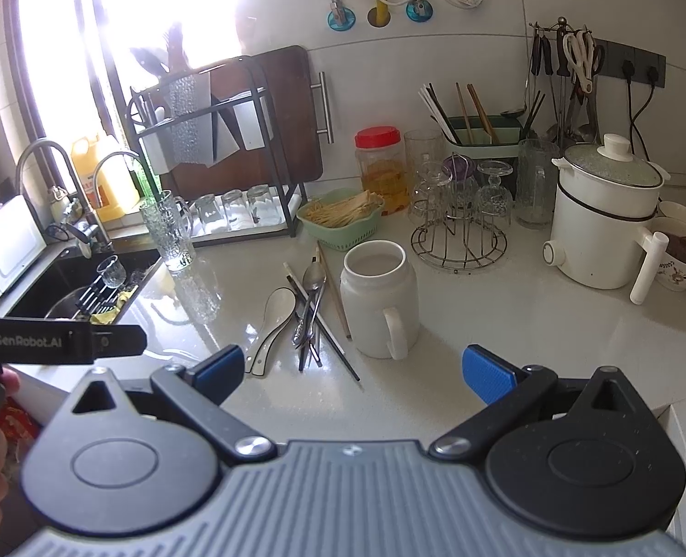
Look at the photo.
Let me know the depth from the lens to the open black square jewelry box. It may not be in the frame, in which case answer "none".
none

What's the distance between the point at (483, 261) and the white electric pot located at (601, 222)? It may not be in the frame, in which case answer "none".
It comes to 8.2 inches.

